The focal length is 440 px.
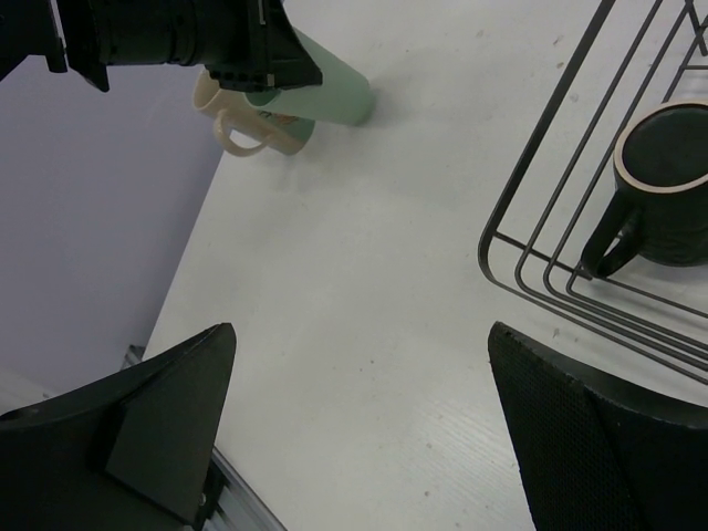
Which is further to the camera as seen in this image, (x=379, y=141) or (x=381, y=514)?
(x=379, y=141)

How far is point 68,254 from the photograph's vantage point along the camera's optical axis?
0.671 metres

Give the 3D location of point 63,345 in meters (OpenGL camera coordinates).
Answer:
(-0.484, -0.119, -0.696)

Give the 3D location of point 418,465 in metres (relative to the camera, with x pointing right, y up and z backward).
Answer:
(0.045, -0.157, -0.353)

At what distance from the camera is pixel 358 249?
0.468m

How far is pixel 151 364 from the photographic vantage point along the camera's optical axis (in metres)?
0.102

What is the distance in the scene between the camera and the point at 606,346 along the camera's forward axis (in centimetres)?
28.7

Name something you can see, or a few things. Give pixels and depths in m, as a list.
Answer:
- brown cup (664, 133): 0.208 m

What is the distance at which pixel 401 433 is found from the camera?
0.371 meters

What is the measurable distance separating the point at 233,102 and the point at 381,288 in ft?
0.933

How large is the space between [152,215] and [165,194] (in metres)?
0.043

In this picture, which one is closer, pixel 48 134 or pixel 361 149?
pixel 361 149

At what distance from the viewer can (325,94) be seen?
45.0cm

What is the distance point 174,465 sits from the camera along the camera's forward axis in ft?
0.331

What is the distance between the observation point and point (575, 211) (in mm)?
309

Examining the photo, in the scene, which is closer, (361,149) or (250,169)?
(361,149)

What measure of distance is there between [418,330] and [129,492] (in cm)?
32.1

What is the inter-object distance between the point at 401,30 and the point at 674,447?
567 mm
